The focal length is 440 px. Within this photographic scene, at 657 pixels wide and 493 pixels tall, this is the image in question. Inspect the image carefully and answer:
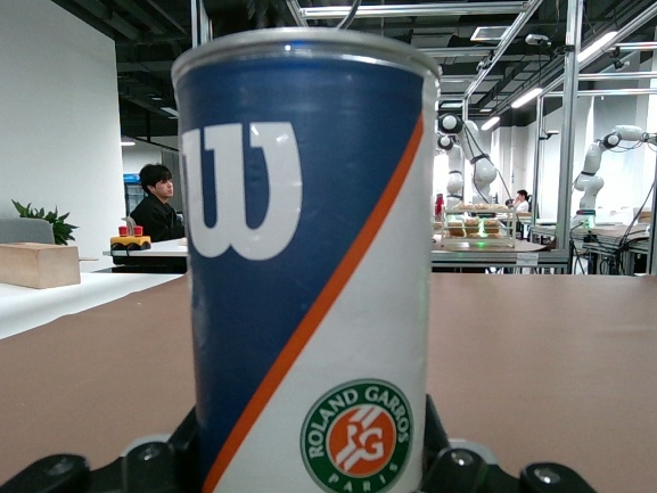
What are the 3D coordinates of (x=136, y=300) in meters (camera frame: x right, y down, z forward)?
(-0.371, 0.104, 0.861)

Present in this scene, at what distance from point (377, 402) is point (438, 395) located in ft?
1.09

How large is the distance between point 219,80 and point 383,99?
36 mm

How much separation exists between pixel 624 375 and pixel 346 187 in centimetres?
49.0

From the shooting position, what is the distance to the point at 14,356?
53.2cm

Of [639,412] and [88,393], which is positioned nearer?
[639,412]

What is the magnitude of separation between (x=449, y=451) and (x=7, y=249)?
1.28 metres

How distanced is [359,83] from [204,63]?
34 millimetres

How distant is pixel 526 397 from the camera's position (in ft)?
1.30

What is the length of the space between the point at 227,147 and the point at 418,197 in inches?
1.79

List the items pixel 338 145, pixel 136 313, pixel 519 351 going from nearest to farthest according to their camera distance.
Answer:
pixel 338 145, pixel 519 351, pixel 136 313

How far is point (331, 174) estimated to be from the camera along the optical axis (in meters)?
0.10

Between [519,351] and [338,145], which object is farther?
[519,351]

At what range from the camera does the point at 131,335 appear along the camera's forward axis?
2.021 feet

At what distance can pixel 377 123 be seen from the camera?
97 mm

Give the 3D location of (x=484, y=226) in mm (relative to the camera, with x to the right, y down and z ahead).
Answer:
(698, -91, 1952)

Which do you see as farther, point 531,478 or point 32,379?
point 32,379

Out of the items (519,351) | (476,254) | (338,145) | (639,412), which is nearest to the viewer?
(338,145)

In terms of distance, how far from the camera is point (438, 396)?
404mm

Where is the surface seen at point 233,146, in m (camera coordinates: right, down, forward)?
(-0.020, -0.022, 0.097)

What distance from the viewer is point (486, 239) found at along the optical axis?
6.426 ft

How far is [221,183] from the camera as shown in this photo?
100 mm

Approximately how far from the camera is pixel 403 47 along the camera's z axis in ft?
0.32
